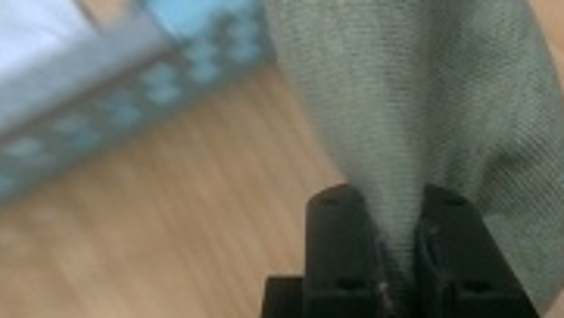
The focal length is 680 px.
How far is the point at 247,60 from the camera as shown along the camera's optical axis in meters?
0.240

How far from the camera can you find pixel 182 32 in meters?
0.167

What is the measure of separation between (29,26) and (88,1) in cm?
2.3

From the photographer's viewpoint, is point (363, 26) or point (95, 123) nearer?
point (363, 26)

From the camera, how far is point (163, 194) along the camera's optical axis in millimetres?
237

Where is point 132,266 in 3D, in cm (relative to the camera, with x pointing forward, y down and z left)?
(22.8, 3.6, 5.0)

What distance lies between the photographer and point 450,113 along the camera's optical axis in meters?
0.098

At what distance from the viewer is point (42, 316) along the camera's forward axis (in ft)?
0.729

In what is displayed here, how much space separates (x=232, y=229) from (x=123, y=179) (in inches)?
1.64

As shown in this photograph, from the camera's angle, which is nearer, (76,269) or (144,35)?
(144,35)

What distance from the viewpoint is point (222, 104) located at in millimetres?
249

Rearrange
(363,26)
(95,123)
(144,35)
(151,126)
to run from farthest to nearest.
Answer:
(151,126)
(95,123)
(144,35)
(363,26)

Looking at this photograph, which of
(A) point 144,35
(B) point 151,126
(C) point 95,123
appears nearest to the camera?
(A) point 144,35

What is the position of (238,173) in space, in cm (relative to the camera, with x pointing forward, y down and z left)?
(24.1, 0.5, 1.5)

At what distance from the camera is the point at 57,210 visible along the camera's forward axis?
0.767 ft

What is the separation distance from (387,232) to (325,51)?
0.025 metres

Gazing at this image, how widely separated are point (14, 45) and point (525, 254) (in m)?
0.188

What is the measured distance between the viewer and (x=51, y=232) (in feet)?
0.759

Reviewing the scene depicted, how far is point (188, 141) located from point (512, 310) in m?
0.182

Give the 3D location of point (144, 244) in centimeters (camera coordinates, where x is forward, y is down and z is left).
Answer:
(23.1, 2.9, 4.6)

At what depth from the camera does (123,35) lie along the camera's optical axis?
0.165m

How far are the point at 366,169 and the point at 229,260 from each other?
0.150 m

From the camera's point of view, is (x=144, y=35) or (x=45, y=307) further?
(x=45, y=307)
